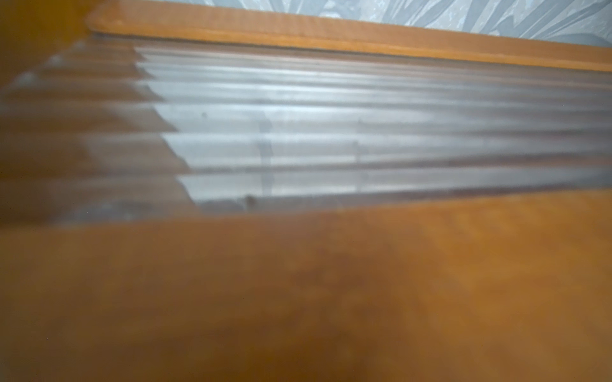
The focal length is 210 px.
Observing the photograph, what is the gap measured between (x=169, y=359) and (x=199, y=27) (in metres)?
0.079

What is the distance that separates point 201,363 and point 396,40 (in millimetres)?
99

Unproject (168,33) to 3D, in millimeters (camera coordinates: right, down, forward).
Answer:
(-40, -43, 63)

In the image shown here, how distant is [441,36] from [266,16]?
0.228 ft

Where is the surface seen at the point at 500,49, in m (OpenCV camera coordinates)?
(0.078, -0.052, 0.085)

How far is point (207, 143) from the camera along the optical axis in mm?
33

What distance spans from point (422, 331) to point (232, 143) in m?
0.032

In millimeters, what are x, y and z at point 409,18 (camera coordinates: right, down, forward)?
(143, -219, 292)

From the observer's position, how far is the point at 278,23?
0.248ft

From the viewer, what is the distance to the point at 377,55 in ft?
0.243

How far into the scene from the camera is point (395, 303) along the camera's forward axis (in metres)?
0.019

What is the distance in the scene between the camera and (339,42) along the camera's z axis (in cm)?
7.3

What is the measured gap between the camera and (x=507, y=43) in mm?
90

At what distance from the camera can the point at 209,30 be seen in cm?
6.4

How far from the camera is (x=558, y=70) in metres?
0.084

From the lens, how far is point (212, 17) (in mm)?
71
